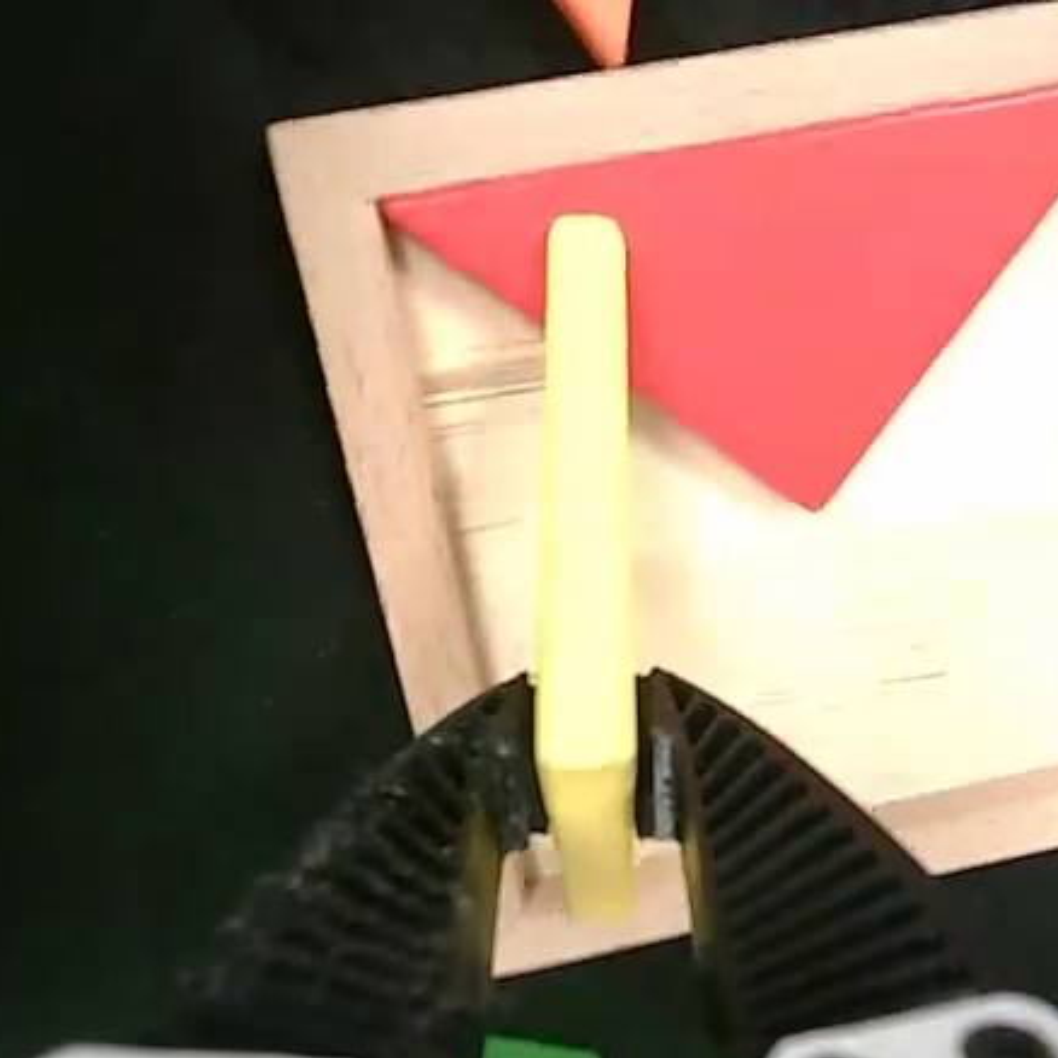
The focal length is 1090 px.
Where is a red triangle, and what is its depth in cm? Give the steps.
Position in the image: (800, 269)
Edges: (759, 136), (821, 502)
Size in pixels = √((821 - 759)² + (502 - 136)²) = 371 px
Physical size ≈ 4.9 cm
Distance = focal length × physical size / size in pixels = 1090 × 4.9 / 371 = 14.4 cm
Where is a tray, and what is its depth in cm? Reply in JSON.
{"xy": [353, 411], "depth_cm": 14.2}
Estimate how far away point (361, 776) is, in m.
0.163
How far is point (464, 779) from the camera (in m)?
0.111
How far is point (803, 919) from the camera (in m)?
0.094
